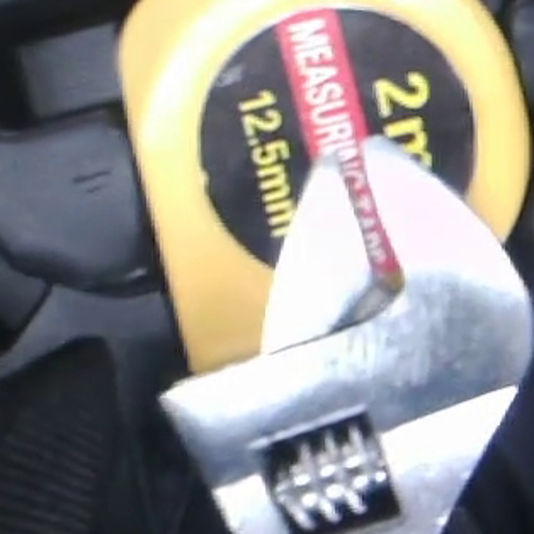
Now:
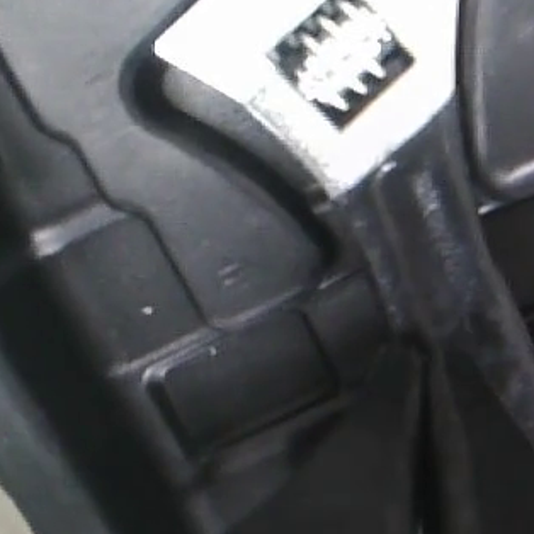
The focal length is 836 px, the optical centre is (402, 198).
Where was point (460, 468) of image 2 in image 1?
on the gripper
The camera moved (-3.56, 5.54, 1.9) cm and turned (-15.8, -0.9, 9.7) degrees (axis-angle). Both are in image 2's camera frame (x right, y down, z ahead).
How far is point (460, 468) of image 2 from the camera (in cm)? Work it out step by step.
Same point in image 1: it moves with the camera, so can't triangulate
Depth ≈ 8.3 cm
